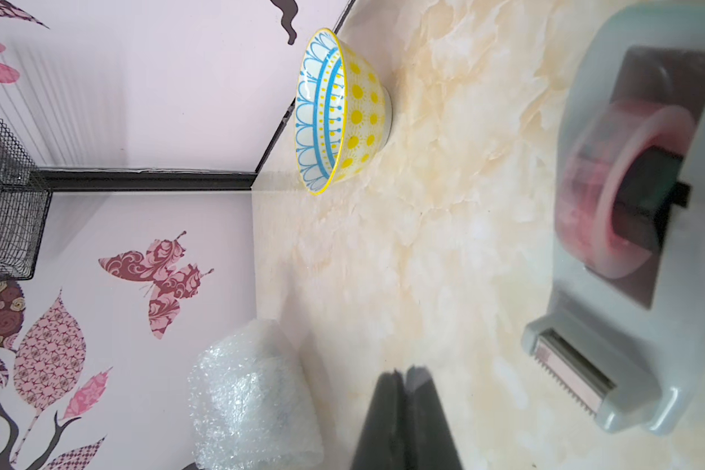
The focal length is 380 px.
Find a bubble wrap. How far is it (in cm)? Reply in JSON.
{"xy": [252, 408], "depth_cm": 42.2}
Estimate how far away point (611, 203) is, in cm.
10.1
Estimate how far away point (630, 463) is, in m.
0.145
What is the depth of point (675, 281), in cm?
9.8
